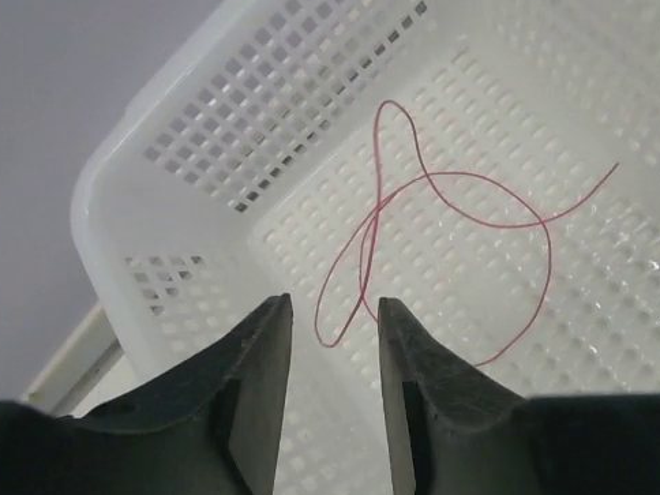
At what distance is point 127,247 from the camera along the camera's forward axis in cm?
27.2

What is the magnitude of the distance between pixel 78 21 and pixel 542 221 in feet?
0.790

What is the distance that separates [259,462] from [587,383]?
206mm

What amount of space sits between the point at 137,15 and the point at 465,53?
175 mm

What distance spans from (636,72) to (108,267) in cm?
25.0

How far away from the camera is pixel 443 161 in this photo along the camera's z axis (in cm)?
29.7

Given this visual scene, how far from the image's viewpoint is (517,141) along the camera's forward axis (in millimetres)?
282

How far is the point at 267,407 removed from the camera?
10.6 cm

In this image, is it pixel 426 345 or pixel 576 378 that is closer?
pixel 426 345

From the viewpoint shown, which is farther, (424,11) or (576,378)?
(424,11)

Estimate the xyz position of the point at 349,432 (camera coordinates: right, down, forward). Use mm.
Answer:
(11, 99, 283)

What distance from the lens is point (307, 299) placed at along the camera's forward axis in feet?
1.045

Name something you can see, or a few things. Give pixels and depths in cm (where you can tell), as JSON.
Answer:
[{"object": "white perforated basket", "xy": [243, 92], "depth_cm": 27.6}, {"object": "single red wire", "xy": [426, 175]}]

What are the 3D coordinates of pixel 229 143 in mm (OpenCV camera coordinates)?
(-55, -57, 295)

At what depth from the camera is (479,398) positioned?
7.6 cm

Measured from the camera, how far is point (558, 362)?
256mm

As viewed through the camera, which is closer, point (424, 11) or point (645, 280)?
point (645, 280)

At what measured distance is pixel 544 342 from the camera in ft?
0.854
